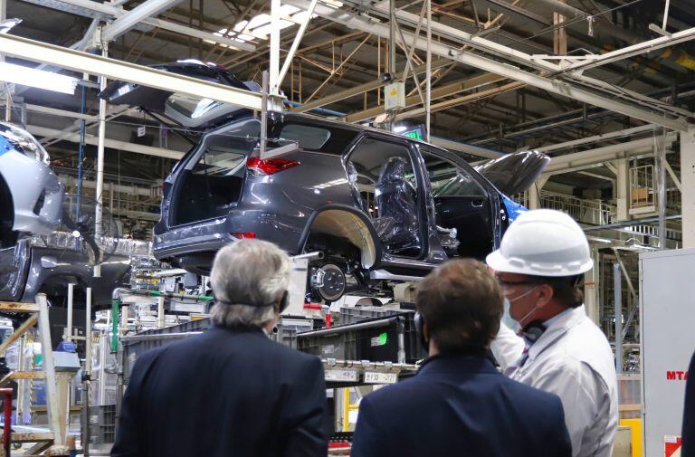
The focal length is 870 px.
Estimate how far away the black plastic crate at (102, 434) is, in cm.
757.4
